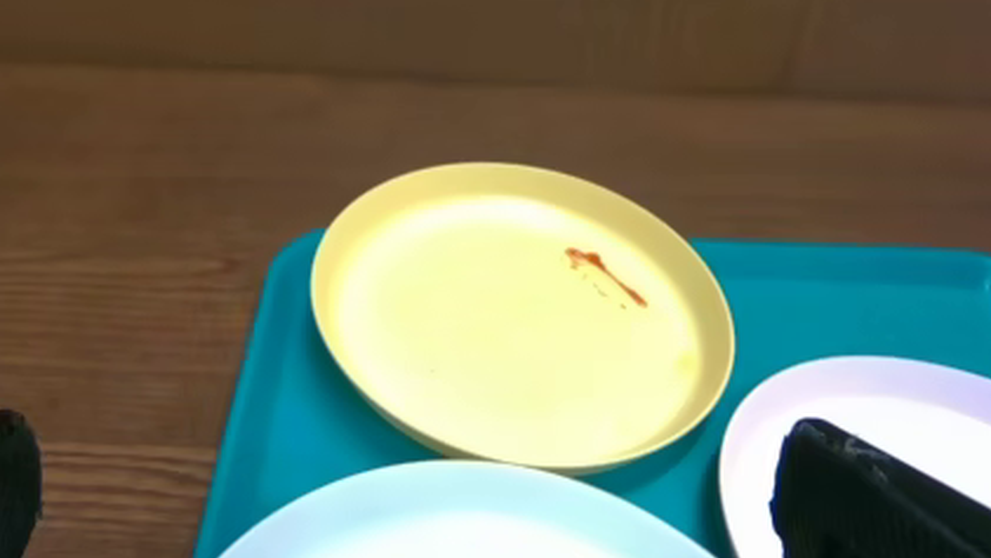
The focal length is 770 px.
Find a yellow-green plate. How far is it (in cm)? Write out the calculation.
Location: (523, 311)
Endpoints: (314, 282), (732, 349)
Size in pixels = √((732 - 314)² + (349 - 282)²) = 423 px
True size ≈ 18.5 cm
Distance from the camera = focal length × true size / size in pixels = 770 × 18.5 / 423 = 33.7 cm
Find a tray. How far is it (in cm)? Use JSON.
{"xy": [940, 307], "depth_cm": 39.1}
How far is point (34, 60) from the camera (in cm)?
61.7
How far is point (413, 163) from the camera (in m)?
0.501
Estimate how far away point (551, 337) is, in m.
0.350
